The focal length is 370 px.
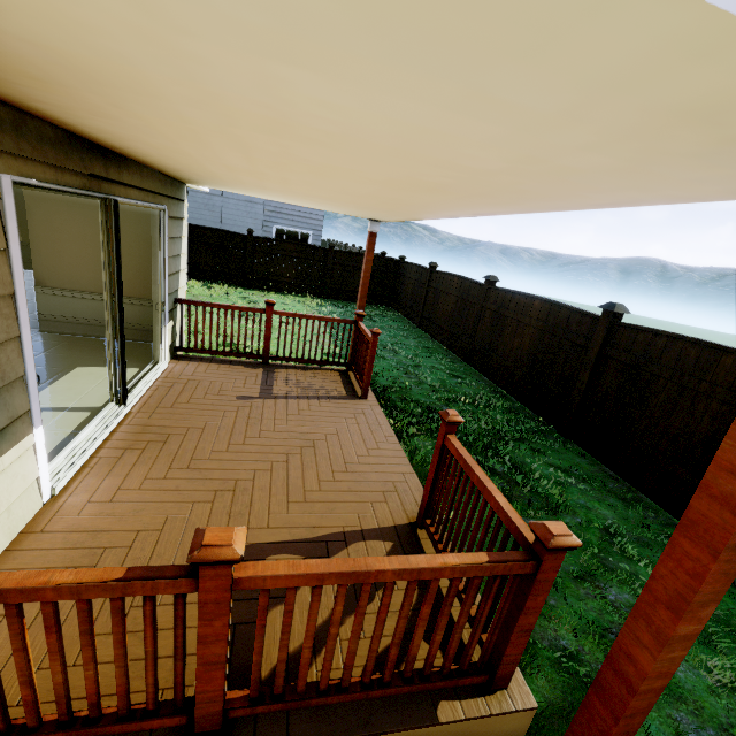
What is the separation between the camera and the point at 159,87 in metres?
1.26

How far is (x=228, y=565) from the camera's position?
1.31 m

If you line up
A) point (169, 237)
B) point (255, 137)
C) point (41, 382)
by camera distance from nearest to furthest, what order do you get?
1. point (255, 137)
2. point (41, 382)
3. point (169, 237)

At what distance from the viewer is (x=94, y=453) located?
3209mm

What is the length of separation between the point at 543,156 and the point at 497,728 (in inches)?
106

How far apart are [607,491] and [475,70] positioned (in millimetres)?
5370

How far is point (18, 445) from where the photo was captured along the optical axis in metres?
2.29

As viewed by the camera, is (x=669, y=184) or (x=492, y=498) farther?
(x=492, y=498)

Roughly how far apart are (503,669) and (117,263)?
4273mm

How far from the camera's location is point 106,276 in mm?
3455

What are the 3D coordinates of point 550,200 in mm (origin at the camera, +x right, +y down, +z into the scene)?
(981, -901, 1981)

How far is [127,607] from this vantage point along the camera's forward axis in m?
2.04

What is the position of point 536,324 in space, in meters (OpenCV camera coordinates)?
(3.23, -0.83, 7.06)

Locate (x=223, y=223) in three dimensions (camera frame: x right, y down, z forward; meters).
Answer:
(-7.26, -7.26, 18.52)

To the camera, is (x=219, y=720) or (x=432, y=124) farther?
(x=219, y=720)

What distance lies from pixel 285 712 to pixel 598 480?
4788mm

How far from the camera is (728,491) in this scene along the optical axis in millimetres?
1089

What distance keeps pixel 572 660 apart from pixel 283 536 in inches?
86.3

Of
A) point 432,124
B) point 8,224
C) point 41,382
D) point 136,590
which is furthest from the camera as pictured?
point 41,382

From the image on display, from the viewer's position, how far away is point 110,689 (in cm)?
169

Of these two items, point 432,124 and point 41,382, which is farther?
point 41,382

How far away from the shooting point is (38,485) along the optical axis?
2.54 m

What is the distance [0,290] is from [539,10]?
2.71 meters
